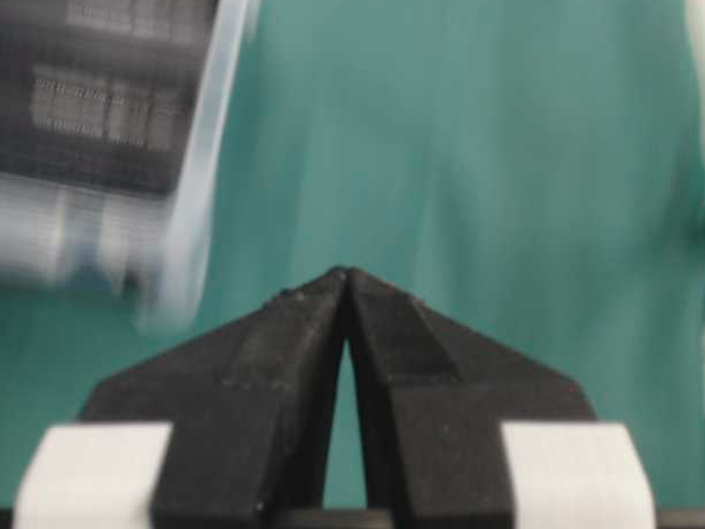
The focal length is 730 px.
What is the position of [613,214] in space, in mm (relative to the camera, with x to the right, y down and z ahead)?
(197, -38, 554)

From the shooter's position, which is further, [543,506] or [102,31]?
[102,31]

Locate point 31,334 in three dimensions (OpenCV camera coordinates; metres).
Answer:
(-0.192, 0.042, 0.433)

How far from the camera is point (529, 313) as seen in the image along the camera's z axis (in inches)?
20.09

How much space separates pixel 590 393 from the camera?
1.635ft

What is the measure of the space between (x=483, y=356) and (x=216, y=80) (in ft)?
1.103

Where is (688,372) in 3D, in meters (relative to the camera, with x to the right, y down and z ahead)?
(0.235, 0.075, 0.514)

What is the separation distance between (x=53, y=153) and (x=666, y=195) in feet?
1.464

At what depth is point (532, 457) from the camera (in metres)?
0.077

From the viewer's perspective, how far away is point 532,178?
1.820 feet

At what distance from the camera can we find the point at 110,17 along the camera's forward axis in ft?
1.346

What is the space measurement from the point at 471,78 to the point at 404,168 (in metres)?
0.111

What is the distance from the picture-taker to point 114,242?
36.2 cm

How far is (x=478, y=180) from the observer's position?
546 mm

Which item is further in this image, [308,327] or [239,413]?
[308,327]

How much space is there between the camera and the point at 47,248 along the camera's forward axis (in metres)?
0.361

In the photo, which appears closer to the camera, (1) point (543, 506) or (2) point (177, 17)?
(1) point (543, 506)

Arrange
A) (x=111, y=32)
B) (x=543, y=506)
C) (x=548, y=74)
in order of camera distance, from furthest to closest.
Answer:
1. (x=548, y=74)
2. (x=111, y=32)
3. (x=543, y=506)

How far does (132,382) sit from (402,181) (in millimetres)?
450

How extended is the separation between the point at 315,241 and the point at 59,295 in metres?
0.168

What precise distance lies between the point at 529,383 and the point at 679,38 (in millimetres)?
643

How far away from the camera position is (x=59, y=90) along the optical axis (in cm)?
38.3

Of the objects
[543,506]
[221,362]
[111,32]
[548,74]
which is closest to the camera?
[543,506]
